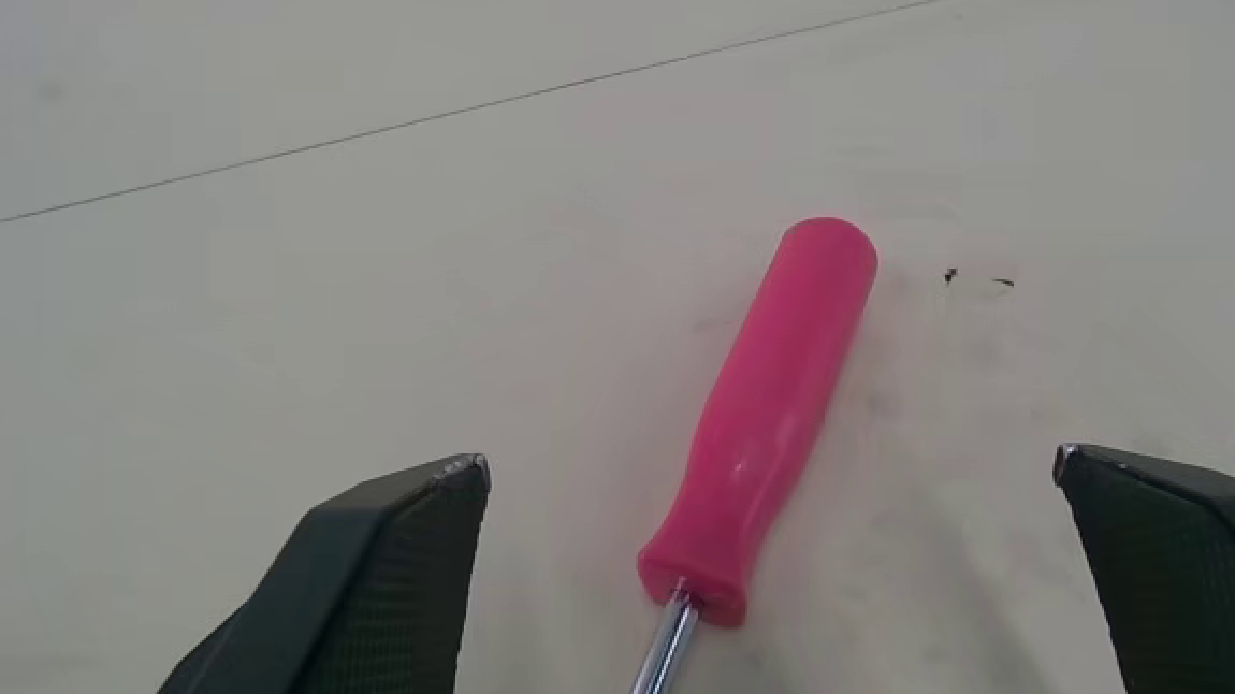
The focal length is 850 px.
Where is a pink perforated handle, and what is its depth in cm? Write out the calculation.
Pixel: (769, 396)
Endpoints: (711, 395), (814, 437)
Span in the image = √((814 − 711)² + (437 − 395)²) = 111 px
True span ≈ 2.0 cm
Depth = focal length × true span ÷ span in the image = 850 × 2.0 ÷ 111 = 15.3 cm
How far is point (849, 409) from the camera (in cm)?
15.9
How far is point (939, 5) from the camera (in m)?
0.254
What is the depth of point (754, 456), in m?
0.141
